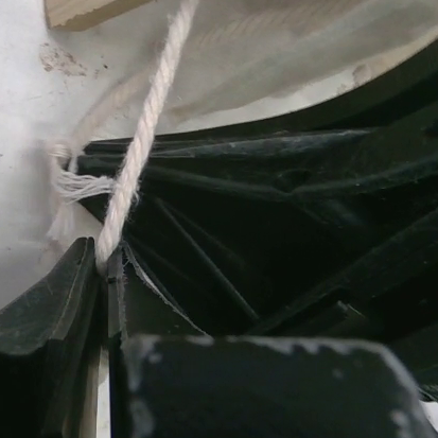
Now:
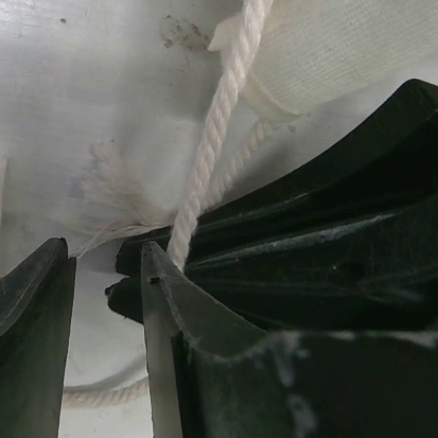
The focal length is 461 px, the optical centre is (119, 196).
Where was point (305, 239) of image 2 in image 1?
moved
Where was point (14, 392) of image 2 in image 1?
on the gripper
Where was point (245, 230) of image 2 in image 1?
moved
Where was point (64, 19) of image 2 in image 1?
out of view
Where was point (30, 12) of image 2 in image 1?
out of view
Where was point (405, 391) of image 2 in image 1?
on the gripper
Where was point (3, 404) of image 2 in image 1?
on the gripper
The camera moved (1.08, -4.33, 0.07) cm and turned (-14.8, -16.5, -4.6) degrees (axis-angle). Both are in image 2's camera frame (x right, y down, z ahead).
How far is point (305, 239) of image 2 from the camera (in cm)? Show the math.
Match in image 1: it moved, so can't triangulate
Estimated depth ≈ 13.8 cm
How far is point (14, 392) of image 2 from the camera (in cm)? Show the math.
Match in image 1: it moves with the camera, so can't triangulate
Estimated depth ≈ 7.7 cm
